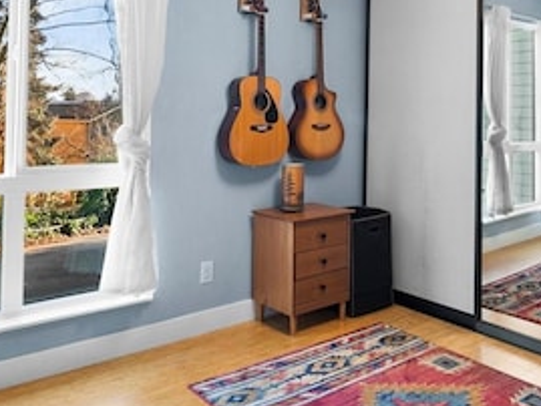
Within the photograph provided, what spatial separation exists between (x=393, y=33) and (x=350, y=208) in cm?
124

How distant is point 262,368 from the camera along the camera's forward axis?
9.65 ft

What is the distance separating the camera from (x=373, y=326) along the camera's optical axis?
11.4 feet

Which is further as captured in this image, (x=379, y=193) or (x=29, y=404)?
(x=379, y=193)

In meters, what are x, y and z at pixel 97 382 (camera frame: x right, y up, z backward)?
(-0.81, -0.85, -2.88)

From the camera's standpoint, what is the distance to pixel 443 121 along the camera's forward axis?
11.6 ft

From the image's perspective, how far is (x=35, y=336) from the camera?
9.67 ft

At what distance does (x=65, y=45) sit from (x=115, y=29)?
0.26 meters

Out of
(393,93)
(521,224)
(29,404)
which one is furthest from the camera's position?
(393,93)

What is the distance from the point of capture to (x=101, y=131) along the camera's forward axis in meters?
3.16

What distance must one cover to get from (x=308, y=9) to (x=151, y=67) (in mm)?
1204

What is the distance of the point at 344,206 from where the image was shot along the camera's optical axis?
160 inches

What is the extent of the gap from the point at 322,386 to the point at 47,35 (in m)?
2.18

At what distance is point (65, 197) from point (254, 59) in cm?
134

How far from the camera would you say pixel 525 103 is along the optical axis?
3.13 meters

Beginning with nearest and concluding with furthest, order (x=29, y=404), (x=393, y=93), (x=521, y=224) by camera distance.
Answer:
(x=29, y=404)
(x=521, y=224)
(x=393, y=93)

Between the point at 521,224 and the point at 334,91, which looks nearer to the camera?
the point at 521,224

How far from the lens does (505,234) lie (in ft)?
10.8

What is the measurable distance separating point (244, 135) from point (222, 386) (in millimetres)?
1404

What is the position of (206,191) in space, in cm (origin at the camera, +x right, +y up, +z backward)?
(-36, 7, -342)

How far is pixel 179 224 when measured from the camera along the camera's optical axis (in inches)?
131

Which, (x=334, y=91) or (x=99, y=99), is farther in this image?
(x=334, y=91)

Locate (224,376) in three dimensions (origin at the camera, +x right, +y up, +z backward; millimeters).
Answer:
(-210, -842, -2872)
